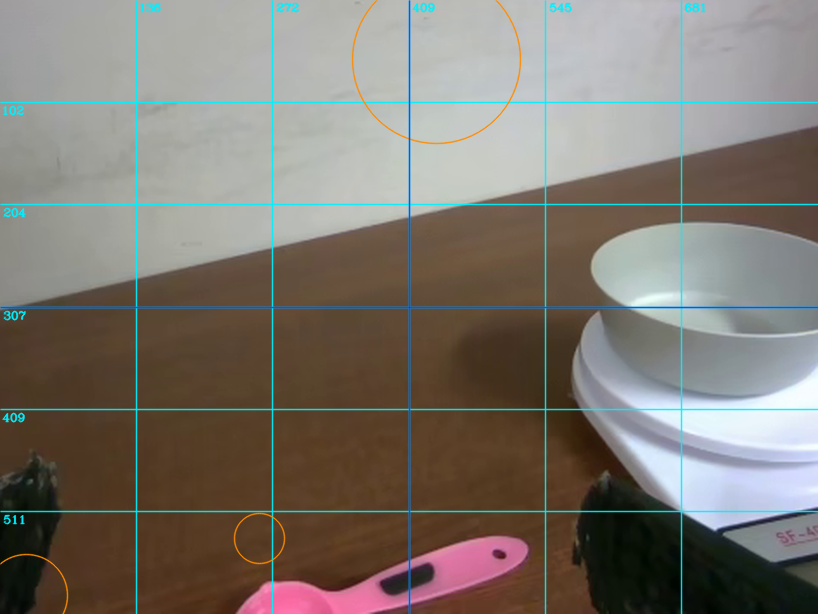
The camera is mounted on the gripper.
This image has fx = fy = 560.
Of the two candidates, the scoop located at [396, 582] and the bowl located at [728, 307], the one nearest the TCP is the scoop.
